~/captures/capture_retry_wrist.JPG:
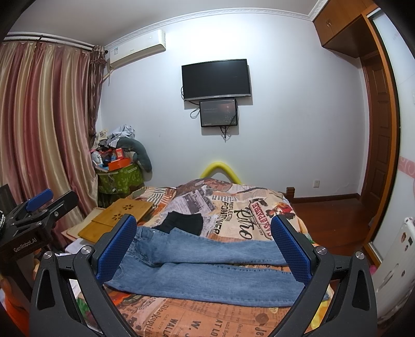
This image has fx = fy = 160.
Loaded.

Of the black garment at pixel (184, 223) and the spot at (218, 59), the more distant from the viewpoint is the spot at (218, 59).
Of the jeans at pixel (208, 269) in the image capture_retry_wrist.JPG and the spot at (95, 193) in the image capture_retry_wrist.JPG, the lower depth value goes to the jeans at pixel (208, 269) in the image capture_retry_wrist.JPG.
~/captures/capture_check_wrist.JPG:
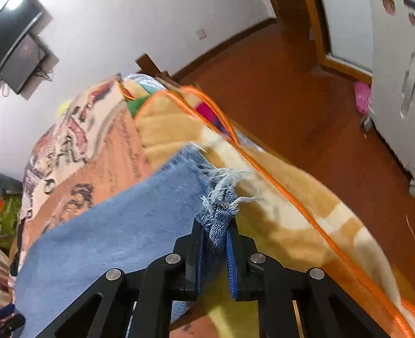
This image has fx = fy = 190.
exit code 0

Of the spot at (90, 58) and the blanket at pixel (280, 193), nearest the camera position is the blanket at pixel (280, 193).
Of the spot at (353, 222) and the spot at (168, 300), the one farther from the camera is the spot at (353, 222).
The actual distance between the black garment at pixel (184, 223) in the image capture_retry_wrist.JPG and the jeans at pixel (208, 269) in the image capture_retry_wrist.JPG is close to 377 mm.
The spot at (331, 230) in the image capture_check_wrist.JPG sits 165 mm from the camera.
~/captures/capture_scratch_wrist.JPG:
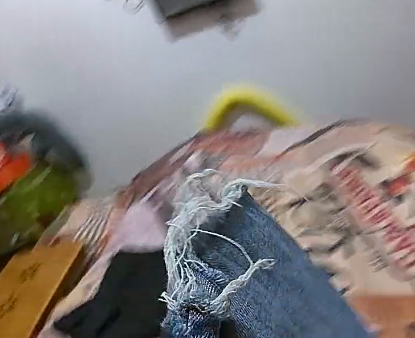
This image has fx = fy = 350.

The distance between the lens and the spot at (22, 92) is 1724 mm.
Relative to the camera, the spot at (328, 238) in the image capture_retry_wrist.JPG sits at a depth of 1098 mm.
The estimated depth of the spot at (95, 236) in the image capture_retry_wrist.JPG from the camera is 706 mm.
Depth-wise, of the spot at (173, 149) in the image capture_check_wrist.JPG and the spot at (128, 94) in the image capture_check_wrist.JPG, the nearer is the spot at (173, 149) in the image capture_check_wrist.JPG.
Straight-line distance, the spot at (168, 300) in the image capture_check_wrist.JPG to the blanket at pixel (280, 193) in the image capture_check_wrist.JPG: 145 mm.
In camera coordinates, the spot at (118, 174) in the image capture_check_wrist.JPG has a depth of 260 mm.
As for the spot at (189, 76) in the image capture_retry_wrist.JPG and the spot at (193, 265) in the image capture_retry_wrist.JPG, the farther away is the spot at (189, 76) in the image capture_retry_wrist.JPG.
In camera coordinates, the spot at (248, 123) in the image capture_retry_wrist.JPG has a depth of 1628 mm.
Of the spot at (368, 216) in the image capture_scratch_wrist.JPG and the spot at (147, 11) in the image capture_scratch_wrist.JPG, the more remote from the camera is the spot at (147, 11) in the image capture_scratch_wrist.JPG.
